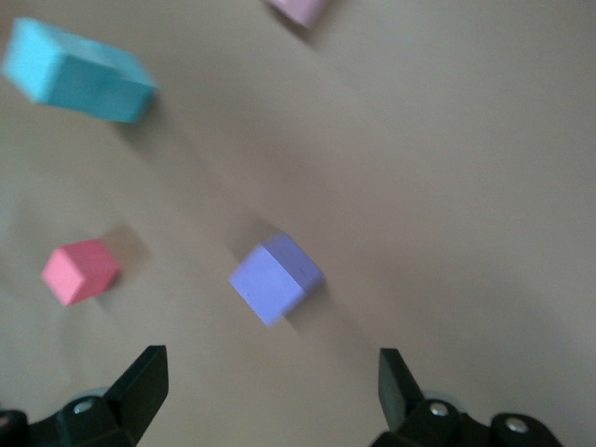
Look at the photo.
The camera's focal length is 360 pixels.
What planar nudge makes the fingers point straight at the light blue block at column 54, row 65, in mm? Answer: Left 225 mm and up 191 mm
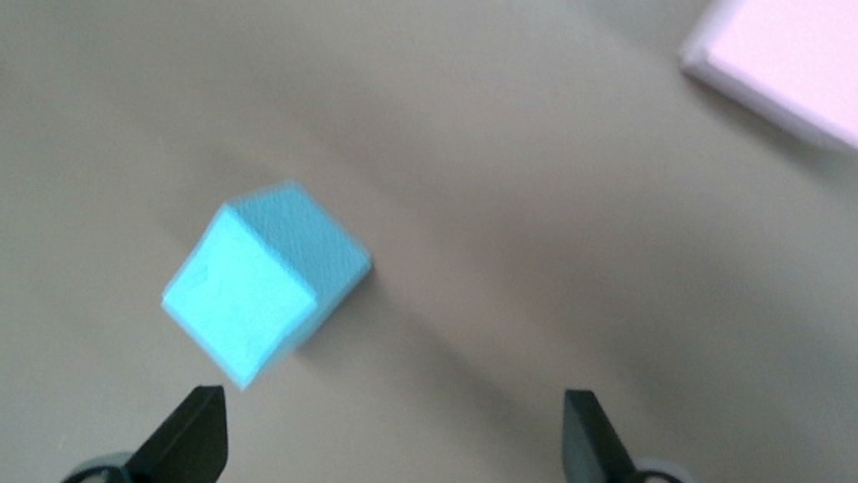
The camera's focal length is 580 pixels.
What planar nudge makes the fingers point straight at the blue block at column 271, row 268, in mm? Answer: Left 61 mm and up 16 mm
